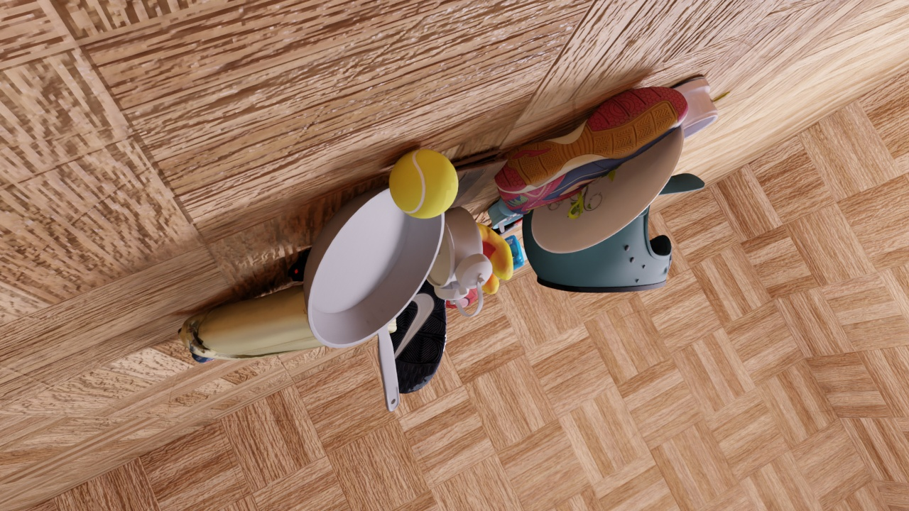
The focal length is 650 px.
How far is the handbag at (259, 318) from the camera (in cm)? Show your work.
Edge pixels: (185, 345), (307, 310)
Actual size ≈ 16.2 cm
Size in pixels = √((307 − 185)² + (345 − 310)²) = 127 px
Distance from the camera = focal length × actual size / size in pixels = 650 × 16.2 / 127 = 82.9 cm
